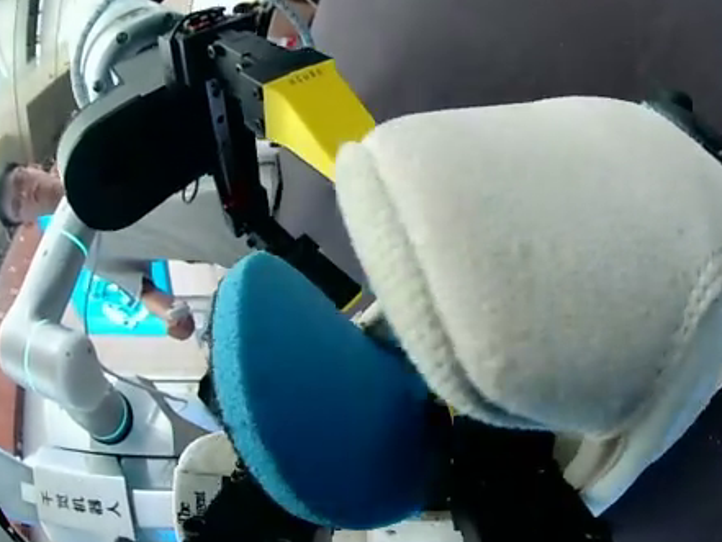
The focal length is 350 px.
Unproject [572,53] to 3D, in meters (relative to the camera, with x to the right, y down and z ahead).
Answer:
(0.095, -0.101, 0.114)

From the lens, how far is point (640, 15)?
75 mm

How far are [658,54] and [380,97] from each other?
25.9cm

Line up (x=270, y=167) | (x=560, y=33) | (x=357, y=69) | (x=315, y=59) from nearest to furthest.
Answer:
(x=315, y=59) < (x=560, y=33) < (x=357, y=69) < (x=270, y=167)

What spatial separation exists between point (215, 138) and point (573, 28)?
184 millimetres

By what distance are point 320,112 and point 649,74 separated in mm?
126

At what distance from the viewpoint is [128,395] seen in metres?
0.589

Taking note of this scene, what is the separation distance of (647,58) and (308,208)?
49.9cm

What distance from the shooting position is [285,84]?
83 millimetres

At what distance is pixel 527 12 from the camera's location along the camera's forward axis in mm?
131

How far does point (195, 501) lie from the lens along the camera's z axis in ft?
0.319

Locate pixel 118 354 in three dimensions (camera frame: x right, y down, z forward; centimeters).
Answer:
(-199.3, 69.7, 225.0)

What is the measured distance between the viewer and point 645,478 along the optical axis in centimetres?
8.5

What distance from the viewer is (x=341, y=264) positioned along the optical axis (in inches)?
15.69

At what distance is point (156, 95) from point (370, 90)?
0.805ft

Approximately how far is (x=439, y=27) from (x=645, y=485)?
0.308m

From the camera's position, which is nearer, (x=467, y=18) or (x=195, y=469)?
(x=195, y=469)

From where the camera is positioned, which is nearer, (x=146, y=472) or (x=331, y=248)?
(x=331, y=248)

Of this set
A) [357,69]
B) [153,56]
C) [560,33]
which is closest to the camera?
[560,33]

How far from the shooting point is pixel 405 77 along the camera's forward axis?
0.256m

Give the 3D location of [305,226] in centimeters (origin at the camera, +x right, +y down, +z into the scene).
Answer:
(-9.1, -7.1, 55.6)

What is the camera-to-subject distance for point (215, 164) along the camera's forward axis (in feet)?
0.565
